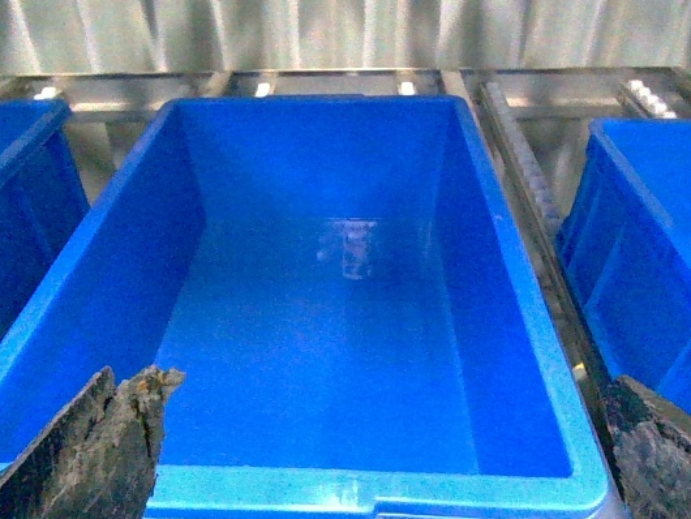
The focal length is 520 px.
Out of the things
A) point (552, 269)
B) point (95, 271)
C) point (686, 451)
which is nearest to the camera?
point (686, 451)

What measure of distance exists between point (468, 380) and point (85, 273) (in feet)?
1.14

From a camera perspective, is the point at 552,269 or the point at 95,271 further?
the point at 552,269

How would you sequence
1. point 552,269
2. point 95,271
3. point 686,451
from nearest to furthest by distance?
point 686,451 → point 95,271 → point 552,269

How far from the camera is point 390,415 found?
0.48 m

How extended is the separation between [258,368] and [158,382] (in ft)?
1.44

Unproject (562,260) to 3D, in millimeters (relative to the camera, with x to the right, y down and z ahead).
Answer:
(248, 1, 594)

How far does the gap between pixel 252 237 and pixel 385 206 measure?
18.7 centimetres

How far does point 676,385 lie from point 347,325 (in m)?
0.31

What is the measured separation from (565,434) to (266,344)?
34.4cm

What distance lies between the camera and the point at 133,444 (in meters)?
0.09

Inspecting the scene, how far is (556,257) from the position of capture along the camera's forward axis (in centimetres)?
59.2

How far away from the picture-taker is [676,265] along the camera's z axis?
1.328ft

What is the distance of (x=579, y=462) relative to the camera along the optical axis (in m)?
0.26

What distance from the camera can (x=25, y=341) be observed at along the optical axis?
32.1 cm

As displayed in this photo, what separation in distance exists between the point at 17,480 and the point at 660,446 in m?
0.10

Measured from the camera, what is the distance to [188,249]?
652mm

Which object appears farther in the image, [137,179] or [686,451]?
[137,179]

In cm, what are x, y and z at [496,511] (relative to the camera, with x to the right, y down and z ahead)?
(7.0, 11.7, 23.8)

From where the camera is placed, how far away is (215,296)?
2.006 feet

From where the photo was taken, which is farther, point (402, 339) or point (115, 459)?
point (402, 339)

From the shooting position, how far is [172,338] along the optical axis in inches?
21.92

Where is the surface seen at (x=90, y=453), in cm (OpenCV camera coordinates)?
(-3.8, 2.9, 7.6)
